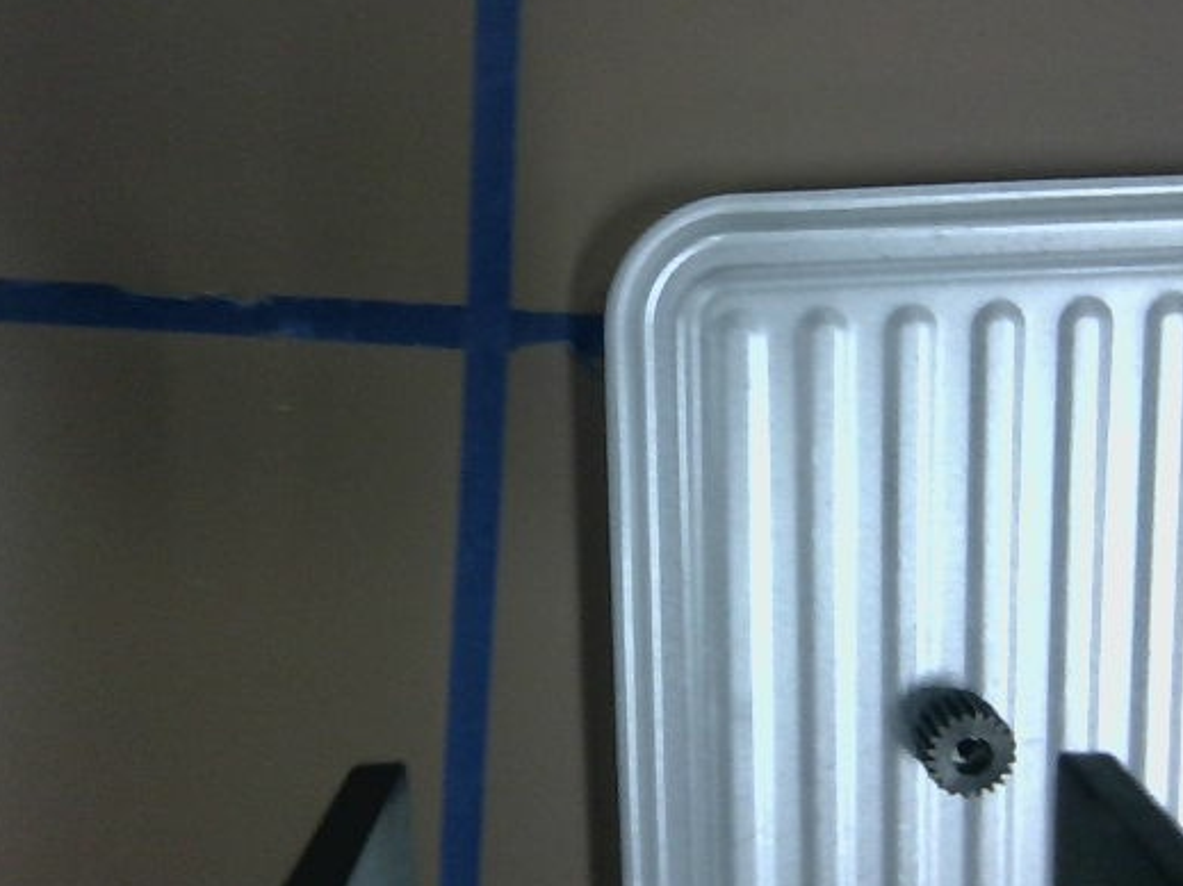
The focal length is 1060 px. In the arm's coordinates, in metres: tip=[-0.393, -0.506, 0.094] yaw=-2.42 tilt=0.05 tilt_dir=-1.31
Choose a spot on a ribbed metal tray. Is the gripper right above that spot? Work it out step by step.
Ribbed metal tray: pixel (1020, 445)
Going straight down, the gripper lands at: (690, 619)
Error right in the picture ≈ 0.078 m
Error up in the picture ≈ 0.040 m
Picture right, in the arm's axes = (cos(yaw), sin(yaw)) = (cos(-2.42), sin(-2.42)) = (-0.751, -0.661)
Picture up, in the arm's axes = (-sin(yaw), cos(yaw)) = (0.661, -0.751)
Move = error right · picture right + error up · picture up = 0.078 · (-0.751, -0.661) + 0.040 · (0.661, -0.751) = (-0.032, -0.082) m
Target = tip + move = (-0.393, -0.506) + (-0.032, -0.082) = (-0.425, -0.588) m
Length of the move = √((-0.032)² + (-0.082)²) = 0.088 m
Lined up (within 0.02 m)? 0.088 ≥ 0.02, so no
